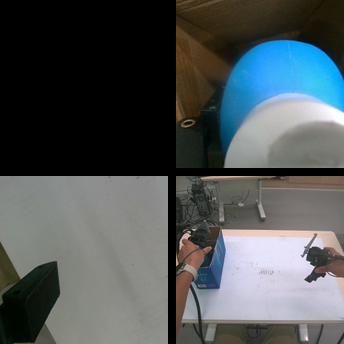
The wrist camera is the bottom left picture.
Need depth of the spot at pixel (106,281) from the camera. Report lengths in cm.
23.3 centimeters
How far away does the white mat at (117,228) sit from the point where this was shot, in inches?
8.8 inches
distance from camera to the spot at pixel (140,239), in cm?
22.0 centimeters
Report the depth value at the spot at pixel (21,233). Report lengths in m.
0.244 meters
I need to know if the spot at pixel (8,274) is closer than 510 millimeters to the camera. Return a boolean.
true
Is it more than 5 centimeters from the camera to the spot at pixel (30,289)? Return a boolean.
true
